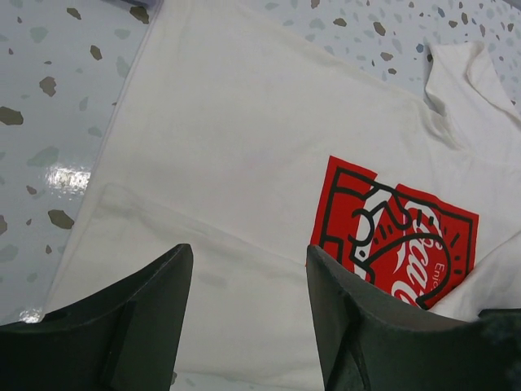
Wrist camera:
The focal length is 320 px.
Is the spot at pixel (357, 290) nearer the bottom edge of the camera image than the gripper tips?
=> Yes.
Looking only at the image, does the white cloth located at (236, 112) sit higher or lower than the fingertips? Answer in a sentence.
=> The white cloth located at (236, 112) is higher in the image.
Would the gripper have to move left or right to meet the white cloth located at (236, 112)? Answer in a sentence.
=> To line up with the white cloth located at (236, 112), the gripper must shift left.
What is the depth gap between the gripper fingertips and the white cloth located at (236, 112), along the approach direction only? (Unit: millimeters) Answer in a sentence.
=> Measured along the approach axis, the fingertips are short of the white cloth located at (236, 112) by 203 millimeters.
